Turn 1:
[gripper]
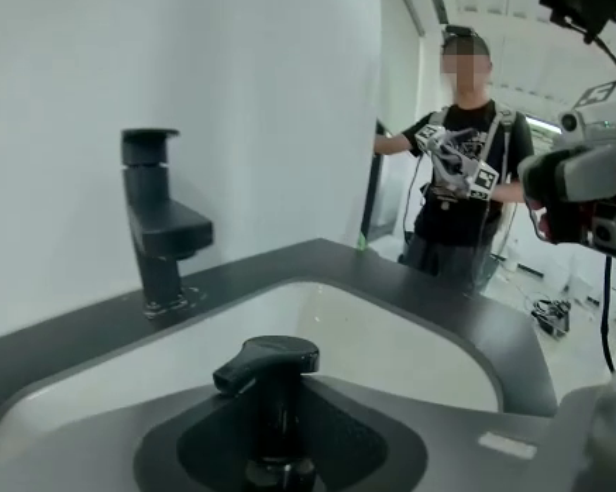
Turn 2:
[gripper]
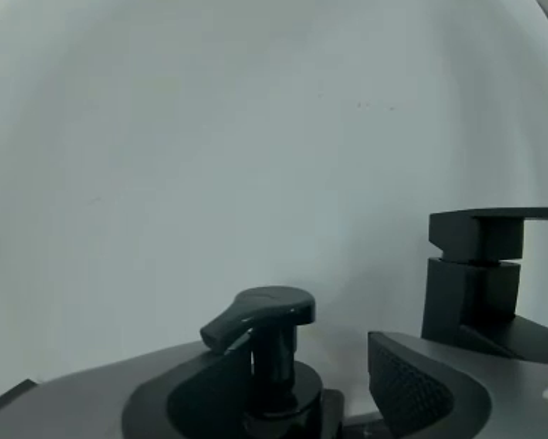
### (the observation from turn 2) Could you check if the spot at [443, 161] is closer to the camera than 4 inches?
Nope.

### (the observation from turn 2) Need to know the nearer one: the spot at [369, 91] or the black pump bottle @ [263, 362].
The black pump bottle @ [263, 362].

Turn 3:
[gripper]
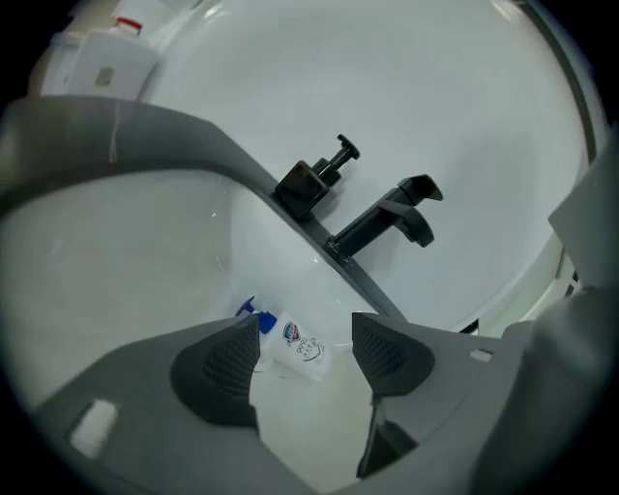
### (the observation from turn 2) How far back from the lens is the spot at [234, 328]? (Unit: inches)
Approx. 2.7 inches.

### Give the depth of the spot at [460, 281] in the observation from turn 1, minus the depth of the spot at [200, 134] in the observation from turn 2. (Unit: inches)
21.8 inches.

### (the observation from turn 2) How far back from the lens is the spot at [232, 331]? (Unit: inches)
Approx. 2.7 inches.

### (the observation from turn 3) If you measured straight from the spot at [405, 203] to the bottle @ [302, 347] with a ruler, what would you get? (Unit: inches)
Approx. 11.0 inches.

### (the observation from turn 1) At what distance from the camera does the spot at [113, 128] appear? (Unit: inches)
Approx. 6.2 inches.

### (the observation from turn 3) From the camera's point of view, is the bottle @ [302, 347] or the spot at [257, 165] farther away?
The spot at [257, 165].

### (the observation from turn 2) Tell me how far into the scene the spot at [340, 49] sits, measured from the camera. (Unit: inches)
Approx. 6.0 inches.

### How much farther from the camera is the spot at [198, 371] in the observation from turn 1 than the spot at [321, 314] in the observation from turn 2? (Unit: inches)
1.5 inches.

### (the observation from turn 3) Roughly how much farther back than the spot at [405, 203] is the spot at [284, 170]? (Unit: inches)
Approx. 3.0 inches.

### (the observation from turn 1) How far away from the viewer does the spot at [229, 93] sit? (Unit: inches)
Approx. 10.2 inches.

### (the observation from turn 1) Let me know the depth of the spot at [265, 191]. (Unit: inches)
Approx. 14.3 inches.

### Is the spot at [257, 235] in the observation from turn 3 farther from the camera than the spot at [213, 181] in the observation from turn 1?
Nope.

